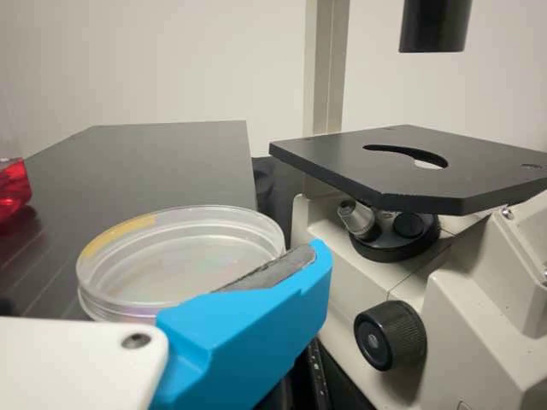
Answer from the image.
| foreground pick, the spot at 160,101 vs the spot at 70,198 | The spot at 70,198 |
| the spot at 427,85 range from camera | 91.3 cm |
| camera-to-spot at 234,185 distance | 31.0 cm |
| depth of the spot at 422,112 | 93.7 cm |
